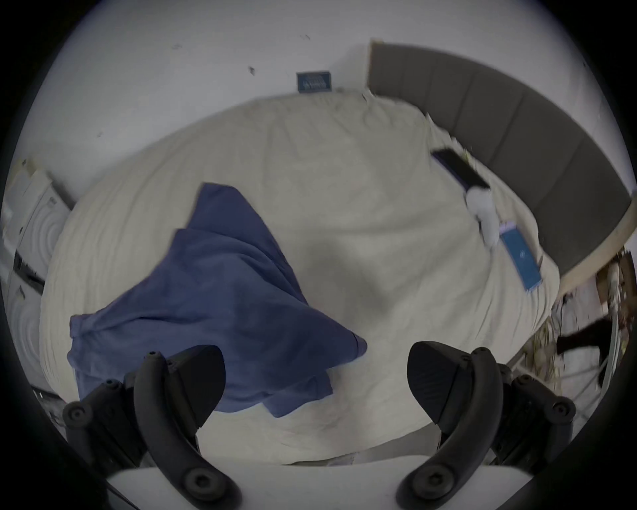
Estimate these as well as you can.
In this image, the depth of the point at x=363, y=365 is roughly 18.2 cm.
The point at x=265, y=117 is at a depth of 47.5 cm.
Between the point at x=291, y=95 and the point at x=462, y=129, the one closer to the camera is the point at x=462, y=129.
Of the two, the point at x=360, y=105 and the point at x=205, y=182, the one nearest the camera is the point at x=205, y=182.
